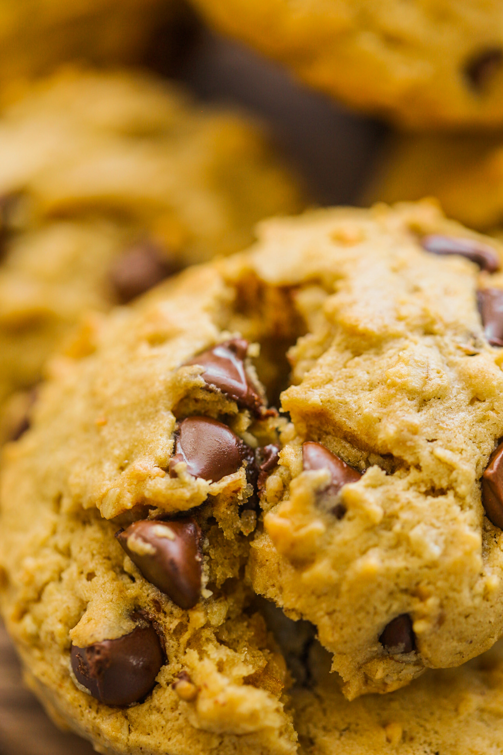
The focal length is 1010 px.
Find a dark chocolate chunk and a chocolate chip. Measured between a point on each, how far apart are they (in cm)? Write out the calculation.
Dark chocolate chunk: pixel (167, 556), depth ≈ 11.4 cm
Chocolate chip: pixel (119, 667), depth ≈ 11.6 cm
Offset in the image plane ≈ 1.4 cm
Depth offset = 11.6 - 11.4 = 0.2 cm
Straight-line distance = sqrt(offset in the image plane^2 + depth offset^2) = sqrt(1.4^2 + 0.2^2) = 1.4 cm
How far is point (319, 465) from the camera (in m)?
0.115
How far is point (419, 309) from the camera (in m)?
0.129
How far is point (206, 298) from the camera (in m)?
0.141
